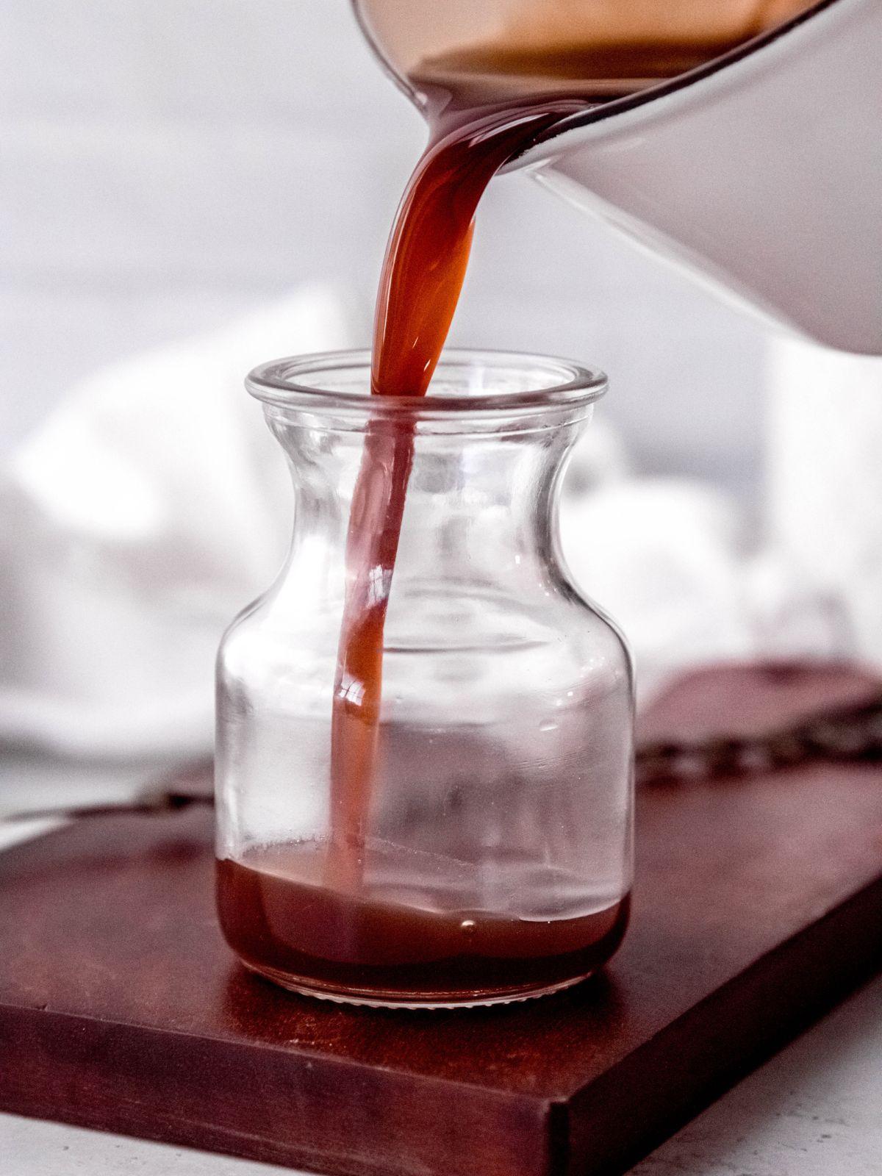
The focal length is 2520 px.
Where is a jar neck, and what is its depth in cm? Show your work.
Pixel: (444, 501)
Edges: (295, 492), (556, 511)
Span in pixels = √((556 - 295)² + (511 - 492)²) = 262 px
True span ≈ 4.6 cm
Distance = focal length · true span / span in pixels = 2520 · 4.6 / 262 = 44.2 cm
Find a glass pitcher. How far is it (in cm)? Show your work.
Pixel: (447, 714)
Edges: (423, 1005), (452, 352)
Span in pixels = √((452 - 423)² + (1005 - 352)²) = 654 px
True span ≈ 11.5 cm
Distance = focal length · true span / span in pixels = 2520 · 11.5 / 654 = 44.3 cm
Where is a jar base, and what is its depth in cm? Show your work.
Pixel: (407, 999)
Edges: (245, 967), (583, 981)
Span in pixels = √((583 - 245)² + (981 - 967)²) = 338 px
True span ≈ 5.9 cm
Distance = focal length · true span / span in pixels = 2520 · 5.9 / 338 = 44.0 cm
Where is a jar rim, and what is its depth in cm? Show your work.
Pixel: (432, 405)
Edges: (245, 384), (605, 384)
Span in pixels = 605 - 245 = 360 px
True span ≈ 6.3 cm
Distance = focal length · true span / span in pixels = 2520 · 6.3 / 360 = 44.1 cm
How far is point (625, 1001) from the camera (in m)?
0.443
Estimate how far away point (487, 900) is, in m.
0.430
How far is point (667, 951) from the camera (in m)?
0.467
